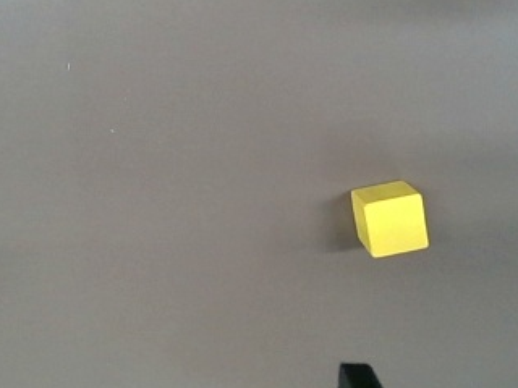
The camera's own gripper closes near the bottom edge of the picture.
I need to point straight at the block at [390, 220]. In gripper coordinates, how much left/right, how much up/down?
Move 17.4 centimetres to the right and 4.1 centimetres down.
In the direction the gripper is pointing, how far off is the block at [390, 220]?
36.2 centimetres forward.
